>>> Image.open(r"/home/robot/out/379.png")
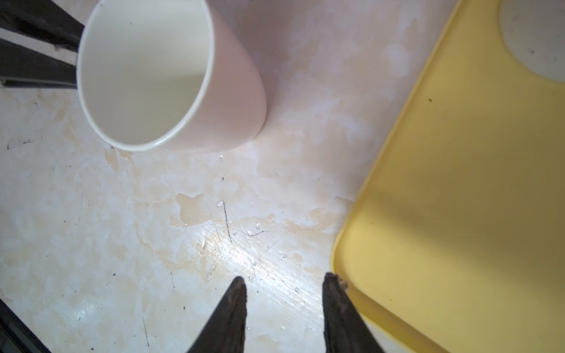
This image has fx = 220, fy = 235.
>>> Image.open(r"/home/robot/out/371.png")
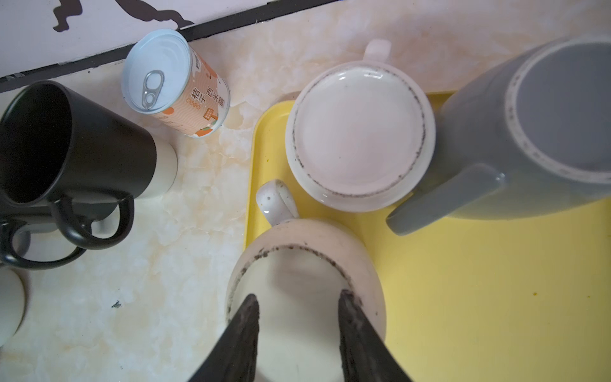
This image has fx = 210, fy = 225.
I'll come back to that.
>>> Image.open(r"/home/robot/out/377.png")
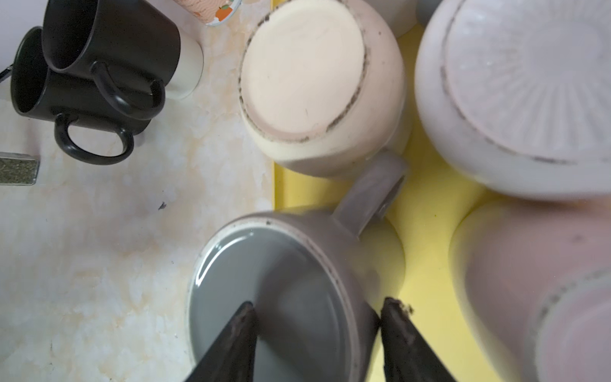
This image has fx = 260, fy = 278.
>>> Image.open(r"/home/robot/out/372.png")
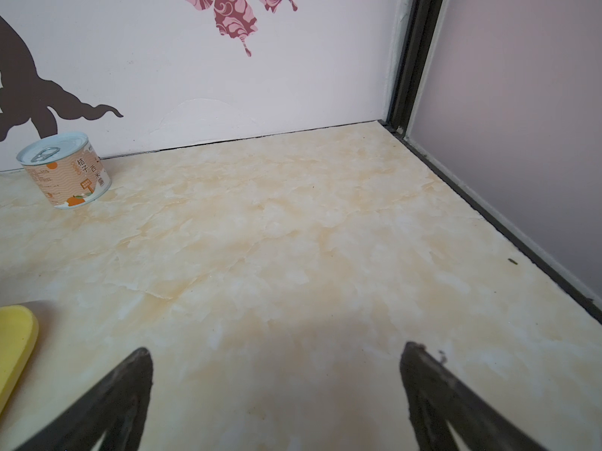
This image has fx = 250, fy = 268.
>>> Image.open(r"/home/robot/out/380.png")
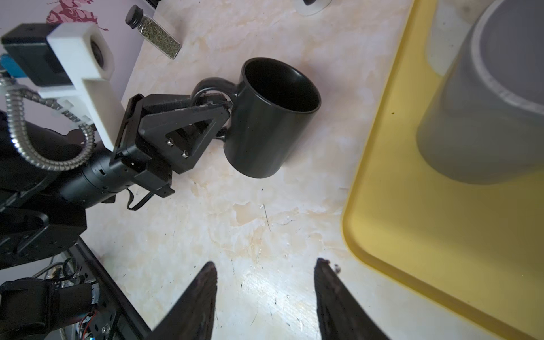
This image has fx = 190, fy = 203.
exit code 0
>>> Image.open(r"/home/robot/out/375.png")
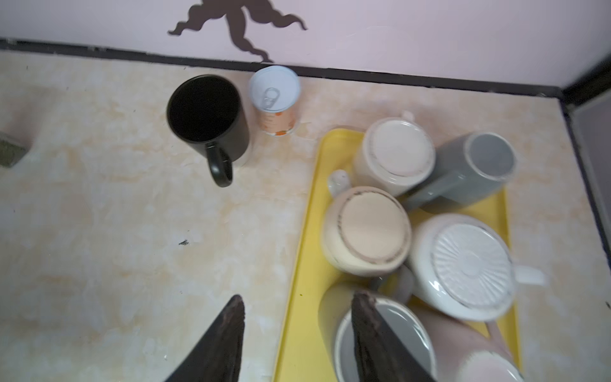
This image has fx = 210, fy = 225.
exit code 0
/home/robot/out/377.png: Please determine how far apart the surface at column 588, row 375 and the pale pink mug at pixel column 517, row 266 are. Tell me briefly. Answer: Around 2.7 centimetres, point to point.
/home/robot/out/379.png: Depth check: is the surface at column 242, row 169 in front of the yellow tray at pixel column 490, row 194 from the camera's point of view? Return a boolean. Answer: false
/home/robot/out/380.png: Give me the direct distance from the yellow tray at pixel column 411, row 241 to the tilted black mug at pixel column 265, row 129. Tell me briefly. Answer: Looks like 16.4 centimetres.
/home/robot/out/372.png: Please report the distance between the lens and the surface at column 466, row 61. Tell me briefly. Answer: Close to 35.8 centimetres.
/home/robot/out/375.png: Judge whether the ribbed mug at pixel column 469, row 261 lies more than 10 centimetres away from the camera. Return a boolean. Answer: true
